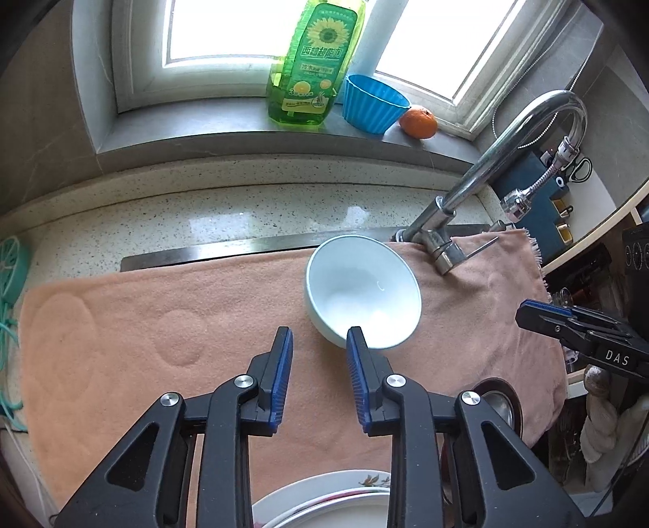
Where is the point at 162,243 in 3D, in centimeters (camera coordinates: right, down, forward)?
(-19.6, -3.2, 26.5)

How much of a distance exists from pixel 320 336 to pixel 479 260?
311mm

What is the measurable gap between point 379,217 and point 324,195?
9.4 cm

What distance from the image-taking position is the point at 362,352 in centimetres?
9.7

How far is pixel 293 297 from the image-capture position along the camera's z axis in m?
0.248

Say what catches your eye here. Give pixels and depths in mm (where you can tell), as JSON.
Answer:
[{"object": "pink towel", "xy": [162, 325], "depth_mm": 196}, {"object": "white bowl", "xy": [362, 290], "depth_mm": 250}, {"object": "shelf", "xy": [587, 227]}, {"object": "green soap bottle", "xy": [312, 60], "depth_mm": 214}, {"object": "orange", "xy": [419, 122], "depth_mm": 353}, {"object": "blue cup", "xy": [371, 103], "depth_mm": 294}]

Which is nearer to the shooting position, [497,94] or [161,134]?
[161,134]

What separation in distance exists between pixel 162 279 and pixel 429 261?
329 millimetres

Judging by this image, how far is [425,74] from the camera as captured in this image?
0.400 metres

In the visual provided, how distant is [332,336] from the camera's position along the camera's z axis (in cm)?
18.8

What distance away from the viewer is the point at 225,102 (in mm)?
293

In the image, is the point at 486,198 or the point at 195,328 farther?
the point at 486,198

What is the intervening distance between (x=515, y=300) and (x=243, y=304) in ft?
1.502

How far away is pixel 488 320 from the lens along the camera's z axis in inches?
12.42

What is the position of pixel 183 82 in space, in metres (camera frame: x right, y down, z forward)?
(-0.204, -0.279, 0.251)

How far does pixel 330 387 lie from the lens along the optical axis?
216 mm

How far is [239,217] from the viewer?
314mm

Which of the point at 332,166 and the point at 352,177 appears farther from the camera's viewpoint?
the point at 352,177
